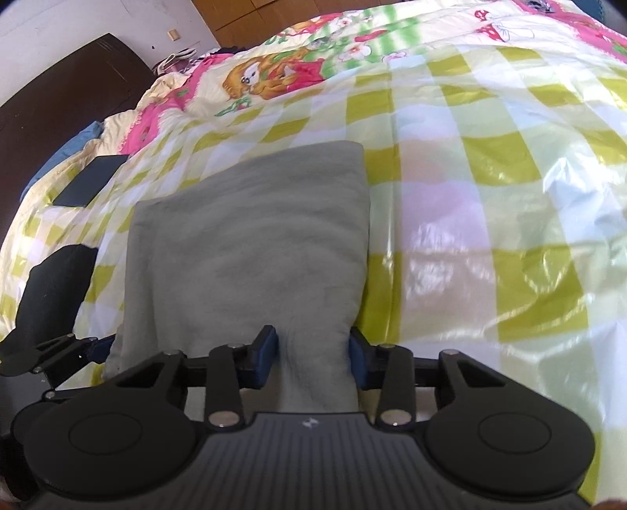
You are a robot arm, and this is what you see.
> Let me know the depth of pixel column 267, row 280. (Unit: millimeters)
The camera is 154 millimeters from pixel column 267, row 280.
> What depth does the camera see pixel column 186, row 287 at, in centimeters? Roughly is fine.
The camera is 17 centimeters from pixel column 186, row 287.
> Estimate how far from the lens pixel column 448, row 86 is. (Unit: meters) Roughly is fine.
Roughly 0.25 meters from the viewpoint.
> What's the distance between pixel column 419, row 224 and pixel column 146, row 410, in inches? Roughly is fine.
Straight line: 7 inches.
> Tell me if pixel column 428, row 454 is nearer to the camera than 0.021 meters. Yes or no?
No
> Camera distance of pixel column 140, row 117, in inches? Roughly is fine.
That's 30 inches.
